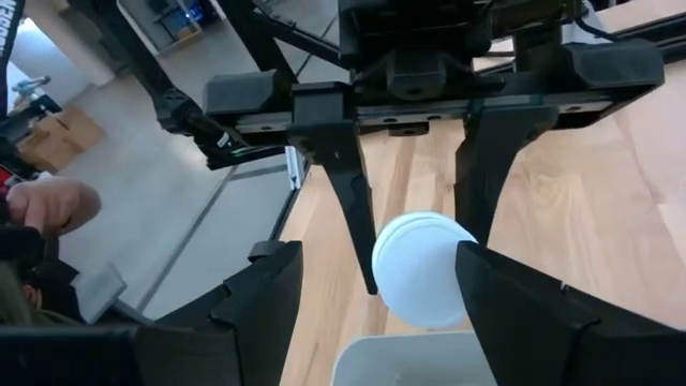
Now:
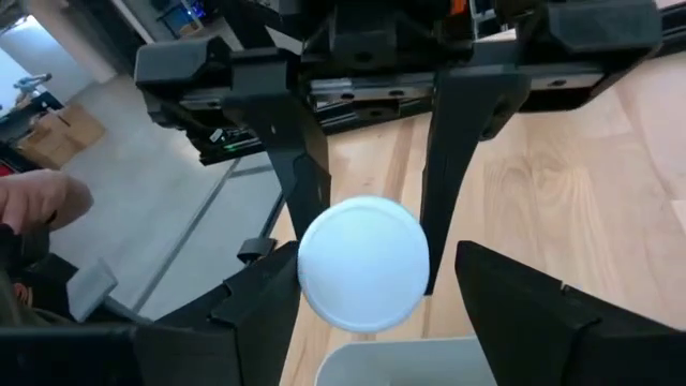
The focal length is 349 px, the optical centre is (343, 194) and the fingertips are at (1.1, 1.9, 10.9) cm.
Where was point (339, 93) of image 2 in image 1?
[382, 118]
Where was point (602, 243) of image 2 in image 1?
[594, 244]
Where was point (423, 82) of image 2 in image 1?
[458, 108]
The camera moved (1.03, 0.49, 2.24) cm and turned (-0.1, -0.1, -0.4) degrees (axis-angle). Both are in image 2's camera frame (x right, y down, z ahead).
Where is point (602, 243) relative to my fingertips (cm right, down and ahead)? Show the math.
Same point in image 1: (594, 244)
Lens distortion: small
With the camera's turn undone = (594, 244) rotated by (0.1, 0.1, 0.4) degrees = (595, 245)
Parallax in x = 595 − 602 = -7 px, too small to triangulate
Depth by eye ≈ 27.9 cm
Right of the camera ≈ 21.0 cm
Down from the camera ≈ 4.0 cm
Offset = (right, down, depth) − fingertips = (21.0, 4.0, 27.9) − (1.1, 1.9, 10.9) = (19.9, 2.1, 17.0) cm
Would the fingertips close on that exact spot? no
